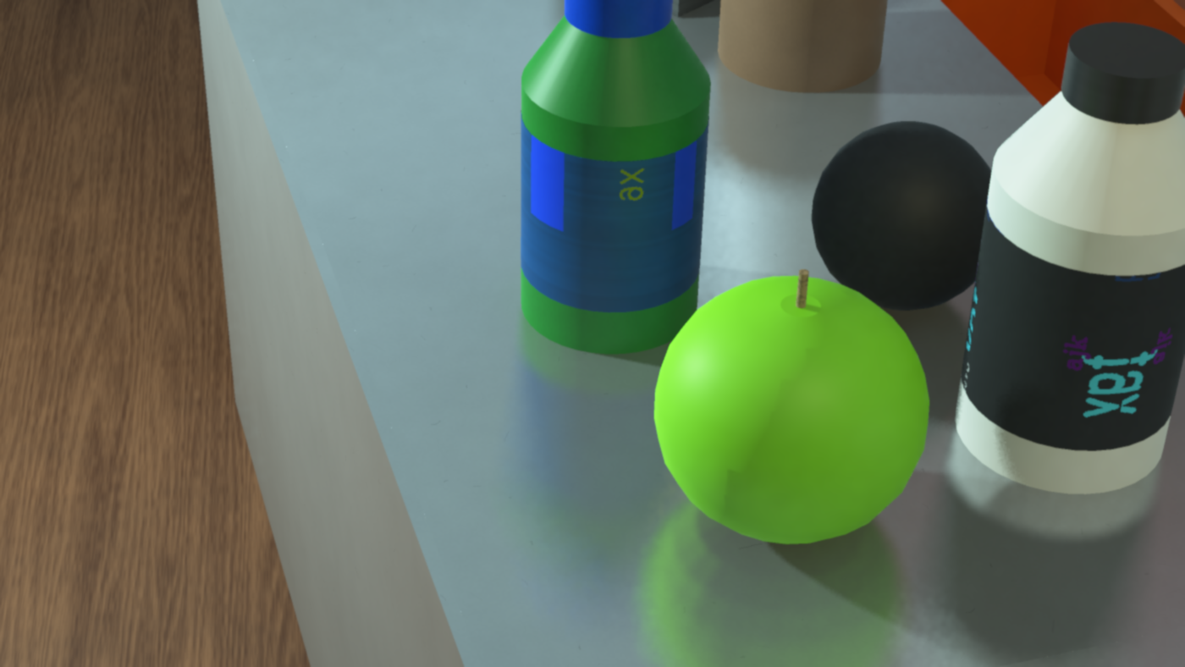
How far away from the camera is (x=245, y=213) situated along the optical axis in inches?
33.07

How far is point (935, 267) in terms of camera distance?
61.8 centimetres

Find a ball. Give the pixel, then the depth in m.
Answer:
(902,214), 0.613 m

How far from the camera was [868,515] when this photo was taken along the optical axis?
0.539 m

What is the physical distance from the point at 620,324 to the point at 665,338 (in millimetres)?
17

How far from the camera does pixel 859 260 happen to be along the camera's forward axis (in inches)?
24.49

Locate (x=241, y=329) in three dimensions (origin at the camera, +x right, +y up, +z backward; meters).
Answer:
(-0.153, 0.002, -0.930)

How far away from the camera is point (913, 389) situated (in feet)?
1.756

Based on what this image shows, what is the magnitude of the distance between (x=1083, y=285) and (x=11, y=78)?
0.877 meters

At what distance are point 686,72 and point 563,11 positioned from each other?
22.4 cm

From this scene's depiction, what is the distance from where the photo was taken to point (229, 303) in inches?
37.96

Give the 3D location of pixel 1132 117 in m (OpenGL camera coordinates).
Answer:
(0.134, 0.054, -0.528)

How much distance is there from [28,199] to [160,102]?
12.2 centimetres

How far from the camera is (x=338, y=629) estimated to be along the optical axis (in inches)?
29.88

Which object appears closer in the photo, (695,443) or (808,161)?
(695,443)

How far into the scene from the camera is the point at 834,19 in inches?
29.33

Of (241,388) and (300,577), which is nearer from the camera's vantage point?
(300,577)

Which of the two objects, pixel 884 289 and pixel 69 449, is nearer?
pixel 884 289
